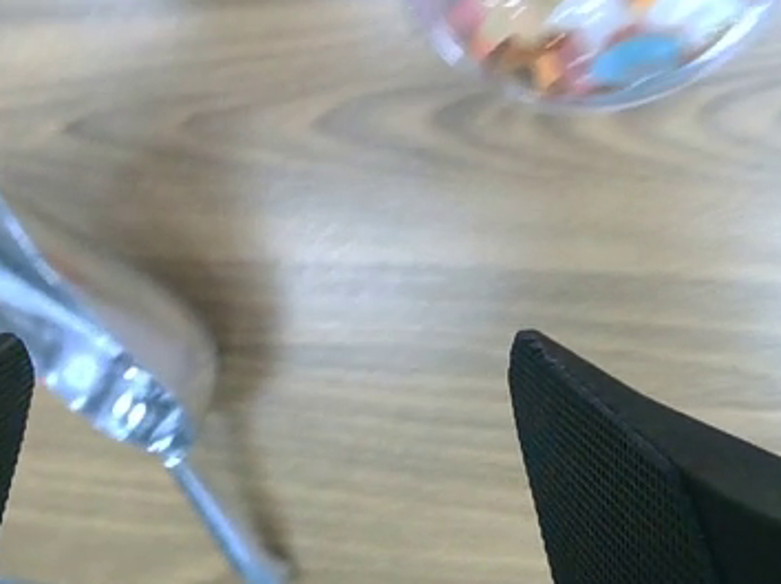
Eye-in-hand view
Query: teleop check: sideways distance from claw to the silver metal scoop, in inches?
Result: left 1.8 in
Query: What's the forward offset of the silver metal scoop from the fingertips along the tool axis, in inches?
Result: 2.1 in
